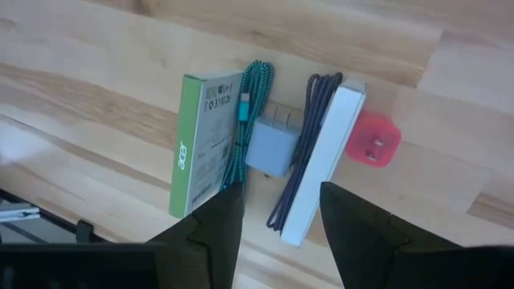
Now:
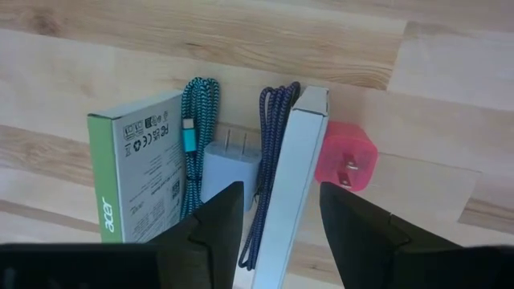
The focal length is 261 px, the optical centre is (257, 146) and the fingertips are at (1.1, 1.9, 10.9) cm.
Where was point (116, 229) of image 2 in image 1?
[186, 167]
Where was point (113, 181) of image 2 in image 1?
[192, 129]
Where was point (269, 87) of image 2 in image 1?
[317, 73]
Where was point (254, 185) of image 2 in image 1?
[292, 156]
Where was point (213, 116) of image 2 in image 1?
[265, 93]
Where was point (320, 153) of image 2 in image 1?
[353, 131]
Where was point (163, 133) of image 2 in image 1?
[226, 101]
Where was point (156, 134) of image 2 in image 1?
[222, 100]
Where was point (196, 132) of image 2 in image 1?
[250, 105]
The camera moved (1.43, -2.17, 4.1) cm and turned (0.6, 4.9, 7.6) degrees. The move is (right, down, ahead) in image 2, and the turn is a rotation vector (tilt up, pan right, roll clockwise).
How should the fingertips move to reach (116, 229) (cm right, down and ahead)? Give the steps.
Match in image 1: (186, 167)
Lens distortion: small
With the camera's turn undone = (186, 167) rotated by (-0.6, -4.9, -7.6) degrees = (165, 181)
Disparity in x = 165 - 116 = 49 px
Pixels from centre = 165 - 257 = -92 px
Depth = (focal length × move right - pixels from centre × move ahead) / disparity = (261 × 1.43 - (-92) × 4.1) / 49 = (373.23 - (-377.2)) / 49 = 750.43 / 49 = 15.3 cm
Right of the camera = (x - centre x) × depth / focal length = (116 - 257) × 15.3 / 261 = -8.3 cm
Down from the camera = (y - centre y) × depth / focal length = (229 - 146) × 15.3 / 261 = 4.9 cm
Offset = (right, down, depth) - fingertips = (-8.3, 4.9, 15.3) - (1.1, 1.9, 10.9) = (-9.4, 3.0, 4.4) cm
Would closing now pinch that exact spot? no
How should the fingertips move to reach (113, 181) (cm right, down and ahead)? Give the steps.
Match in image 1: (192, 129)
Lens distortion: small
With the camera's turn undone = (192, 129) rotated by (-0.6, -4.9, -7.6) degrees = (166, 142)
Disparity in x = 166 - 113 = 53 px
Pixels from centre = 166 - 257 = -91 px
Depth = (focal length × move right - pixels from centre × move ahead) / disparity = (261 × 1.43 - (-91) × 4.1) / 53 = (373.23 - (-373.1)) / 53 = 746.33 / 53 = 14.1 cm
Right of the camera = (x - centre x) × depth / focal length = (113 - 257) × 14.1 / 261 = -7.8 cm
Down from the camera = (y - centre y) × depth / focal length = (181 - 146) × 14.1 / 261 = 1.9 cm
Offset = (right, down, depth) - fingertips = (-7.8, 1.9, 14.1) - (1.1, 1.9, 10.9) = (-8.9, 0.0, 3.2) cm
Would closing now pinch that exact spot? no
